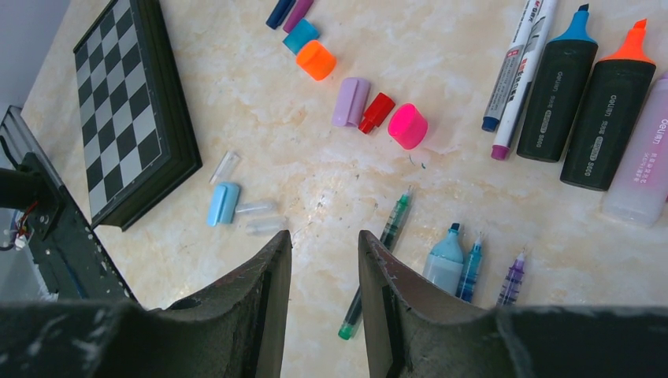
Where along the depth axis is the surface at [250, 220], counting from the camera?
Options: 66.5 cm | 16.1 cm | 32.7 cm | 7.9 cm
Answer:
32.7 cm
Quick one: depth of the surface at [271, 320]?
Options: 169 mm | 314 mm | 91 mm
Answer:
91 mm
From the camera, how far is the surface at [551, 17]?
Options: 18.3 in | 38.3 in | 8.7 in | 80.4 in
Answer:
8.7 in
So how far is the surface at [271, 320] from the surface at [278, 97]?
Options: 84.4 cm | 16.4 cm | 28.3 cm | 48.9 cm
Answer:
28.3 cm
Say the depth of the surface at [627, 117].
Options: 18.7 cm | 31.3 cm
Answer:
18.7 cm
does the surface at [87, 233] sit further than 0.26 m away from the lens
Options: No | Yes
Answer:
Yes
